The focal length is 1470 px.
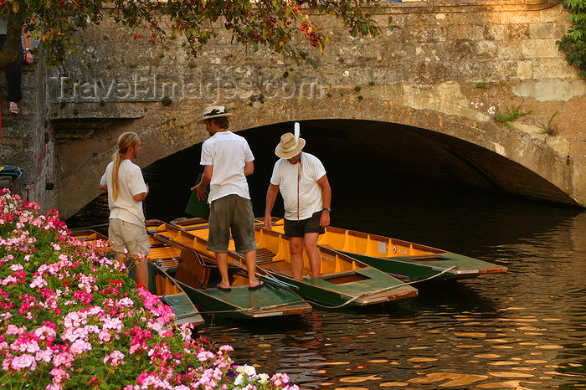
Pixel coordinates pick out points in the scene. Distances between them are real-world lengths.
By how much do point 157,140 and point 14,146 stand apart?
14.5 ft

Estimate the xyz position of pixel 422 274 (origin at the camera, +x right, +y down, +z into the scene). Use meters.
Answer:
(1.17, 0.71, 13.21)

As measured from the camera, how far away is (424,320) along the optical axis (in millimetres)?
11750

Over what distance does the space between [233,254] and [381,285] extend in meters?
2.60

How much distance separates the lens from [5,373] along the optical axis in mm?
4805

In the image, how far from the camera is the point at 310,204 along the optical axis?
1241 cm

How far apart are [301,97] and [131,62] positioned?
100 inches

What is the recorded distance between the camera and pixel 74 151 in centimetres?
2023

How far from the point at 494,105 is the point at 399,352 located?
12.7 metres

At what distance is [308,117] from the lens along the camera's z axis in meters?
21.0

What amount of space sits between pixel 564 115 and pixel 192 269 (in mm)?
11515

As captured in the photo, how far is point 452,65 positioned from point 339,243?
583cm

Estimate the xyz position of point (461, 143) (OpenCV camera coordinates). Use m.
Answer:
(2.67, -0.82, 23.23)

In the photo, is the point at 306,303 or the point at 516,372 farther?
the point at 306,303

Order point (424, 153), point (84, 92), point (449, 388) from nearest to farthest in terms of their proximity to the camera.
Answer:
point (449, 388), point (84, 92), point (424, 153)

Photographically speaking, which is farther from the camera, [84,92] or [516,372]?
[84,92]

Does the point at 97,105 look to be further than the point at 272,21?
Yes

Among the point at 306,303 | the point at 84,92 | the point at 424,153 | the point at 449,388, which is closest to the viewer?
the point at 449,388

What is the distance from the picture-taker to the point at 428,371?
9.04 metres

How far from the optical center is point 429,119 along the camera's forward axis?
21703mm

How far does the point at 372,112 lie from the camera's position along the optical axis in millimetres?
21406

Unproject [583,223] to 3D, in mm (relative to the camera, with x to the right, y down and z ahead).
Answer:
(4263, 424, 21547)

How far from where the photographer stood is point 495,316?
11828mm
